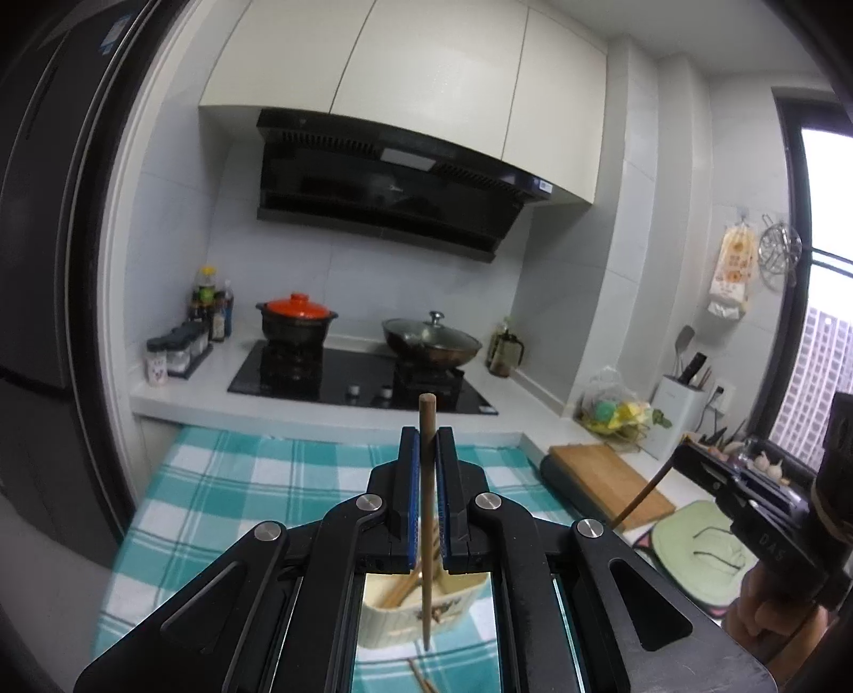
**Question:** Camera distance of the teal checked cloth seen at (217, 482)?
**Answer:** Looks like 48.1 cm.

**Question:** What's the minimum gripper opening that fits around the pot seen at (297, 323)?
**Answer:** Maybe 15.0 cm.

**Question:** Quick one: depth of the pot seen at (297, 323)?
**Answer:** Somewhere near 82.6 cm.

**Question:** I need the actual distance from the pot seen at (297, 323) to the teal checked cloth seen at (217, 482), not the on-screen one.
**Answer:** Roughly 46.8 cm.

